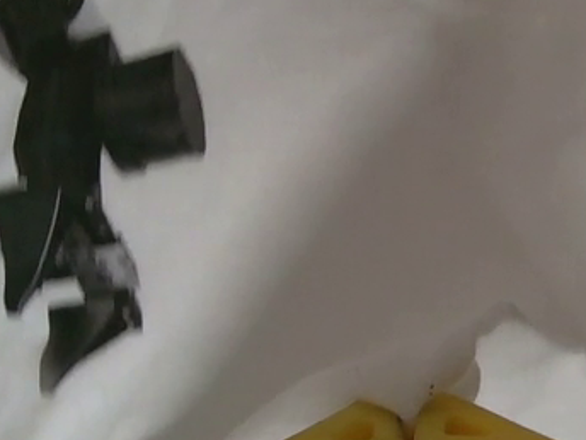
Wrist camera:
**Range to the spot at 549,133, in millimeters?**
173 millimeters

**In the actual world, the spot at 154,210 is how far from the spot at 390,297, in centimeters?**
8.7 centimeters

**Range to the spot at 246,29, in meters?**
0.207 meters

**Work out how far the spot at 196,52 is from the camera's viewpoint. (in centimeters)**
21.6 centimeters

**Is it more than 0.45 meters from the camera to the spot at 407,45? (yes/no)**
No

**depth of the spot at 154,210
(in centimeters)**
23.5 centimeters

